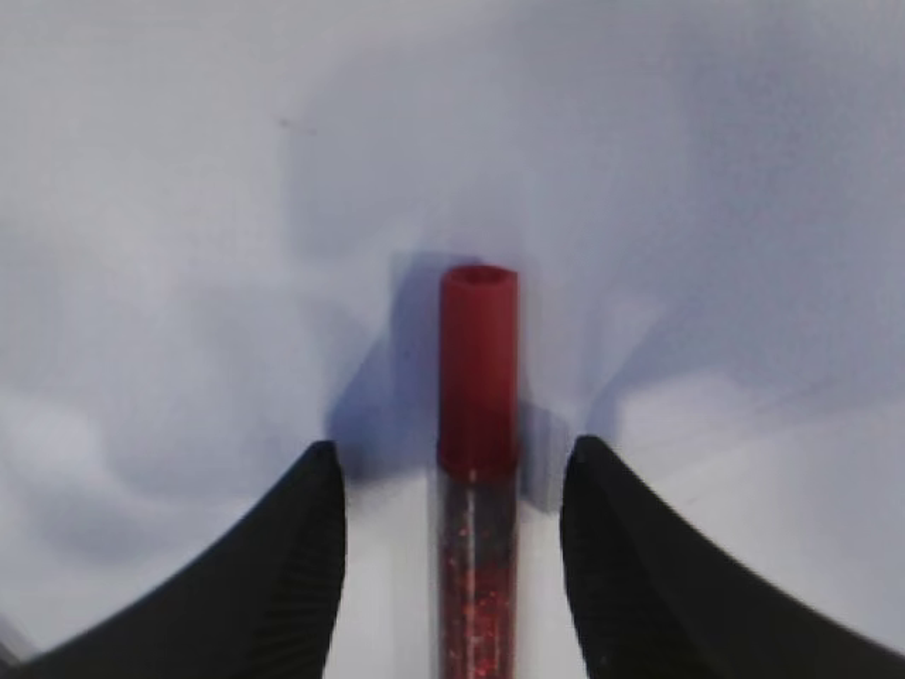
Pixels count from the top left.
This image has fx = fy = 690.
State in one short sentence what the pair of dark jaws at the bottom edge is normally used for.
They are normally used to grip and hold objects.
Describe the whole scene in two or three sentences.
A slim red, pen-like object with a solid dark red end and a speckled, see-through-looking body lies on a pale, wrinkled surface. Two dark gripper fingers reach in from the bottom, one on each side of it. The image is slightly blurry, with soft bluish shadows across the surface.
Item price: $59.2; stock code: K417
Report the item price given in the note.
$59.2
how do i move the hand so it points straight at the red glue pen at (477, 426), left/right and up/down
right 0.4 cm / up 1.2 cm
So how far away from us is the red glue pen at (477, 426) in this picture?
roughly 11.0 cm
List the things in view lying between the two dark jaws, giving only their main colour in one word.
Red
